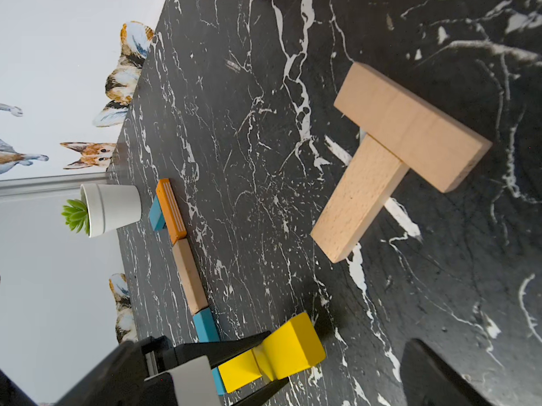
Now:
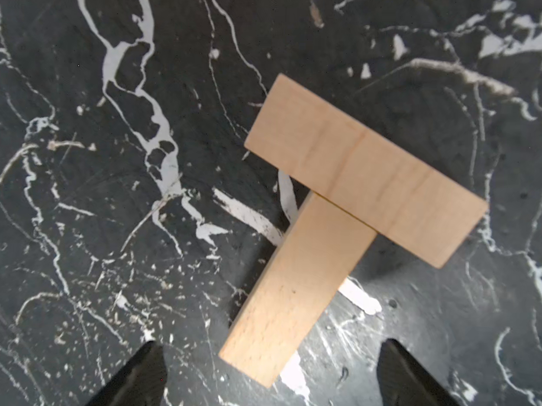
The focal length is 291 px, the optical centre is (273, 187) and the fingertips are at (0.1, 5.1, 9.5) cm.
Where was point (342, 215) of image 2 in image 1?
[381, 149]
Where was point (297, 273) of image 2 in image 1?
[353, 185]
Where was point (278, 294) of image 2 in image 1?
[342, 198]
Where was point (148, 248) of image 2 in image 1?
[291, 170]
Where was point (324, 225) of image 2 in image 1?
[371, 155]
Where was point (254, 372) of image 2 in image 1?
[326, 250]
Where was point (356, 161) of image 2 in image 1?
[390, 112]
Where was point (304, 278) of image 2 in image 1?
[357, 189]
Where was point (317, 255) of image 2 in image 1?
[365, 175]
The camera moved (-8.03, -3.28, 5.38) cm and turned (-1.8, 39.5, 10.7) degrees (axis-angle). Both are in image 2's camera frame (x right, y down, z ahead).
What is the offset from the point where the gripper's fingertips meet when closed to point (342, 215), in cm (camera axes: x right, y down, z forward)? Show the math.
Match in image 1: (381, 149)
Lens distortion: small
Corrected for the turn = (381, 149) rotated by (1.8, -39.5, -10.7) degrees = (163, 139)
Shift in x = 163 − 342 = -179 px
Pixels from centre = 163 − 273 = -110 px
Depth = (focal length × move right − pixels from centre × move ahead) / shift = (291 × (-8.03) − (-110) × 5.38) / (-179) = (-2336.73 − (-591.8)) / (-179) = -1744.93 / (-179) = 9.7 cm
Right of the camera = (x − centre x) × depth / focal length = (342 − 273) × 9.7 / 291 = 2.3 cm
Down from the camera = (y − centre y) × depth / focal length = (215 − 187) × 9.7 / 291 = 0.9 cm
From the fingertips = (right, down, depth) − fingertips = (2.3, 0.9, 9.7) − (0.1, 5.1, 9.5) = (2.2, -4.2, 0.2) cm
Between the fingers? no
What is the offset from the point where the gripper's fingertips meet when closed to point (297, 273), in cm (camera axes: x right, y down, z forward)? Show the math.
Match in image 1: (353, 185)
Lens distortion: small
Corrected for the turn = (353, 185) rotated by (1.8, -39.5, -10.7) degrees = (141, 180)
Shift in x = 141 − 297 = -156 px
Pixels from centre = 141 − 273 = -132 px
Depth = (focal length × move right − pixels from centre × move ahead) / shift = (291 × (-8.03) − (-132) × 5.38) / (-156) = (-2336.73 − (-710.16)) / (-156) = -1626.57 / (-156) = 10.4 cm
Right of the camera ≈ 0.9 cm
Down from the camera ≈ 2.9 cm
From the fingertips = (right, down, depth) − fingertips = (0.9, 2.9, 10.4) − (0.1, 5.1, 9.5) = (0.8, -2.2, 0.9) cm
Between the fingers? no
